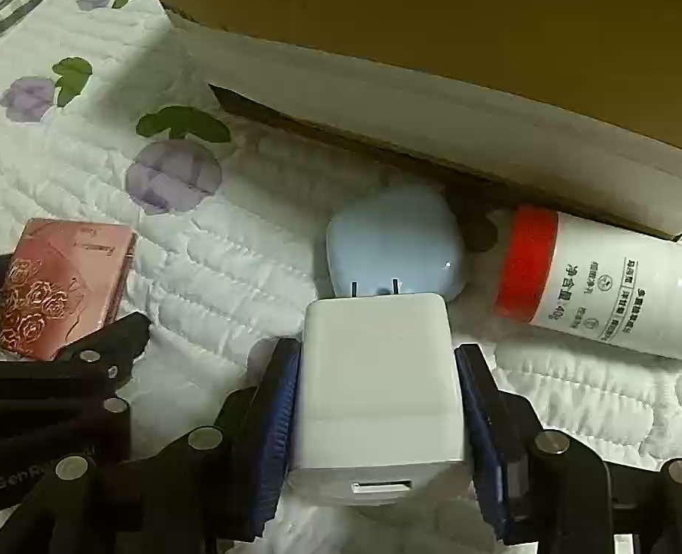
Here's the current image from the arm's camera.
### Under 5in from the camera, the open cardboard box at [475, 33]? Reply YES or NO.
YES

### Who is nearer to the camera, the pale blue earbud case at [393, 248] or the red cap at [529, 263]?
the red cap

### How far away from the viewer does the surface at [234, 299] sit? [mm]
around 169mm

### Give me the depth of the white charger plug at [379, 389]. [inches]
around 4.0in

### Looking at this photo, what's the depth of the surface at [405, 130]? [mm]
around 144mm

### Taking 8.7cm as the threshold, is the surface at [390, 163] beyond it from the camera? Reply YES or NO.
YES

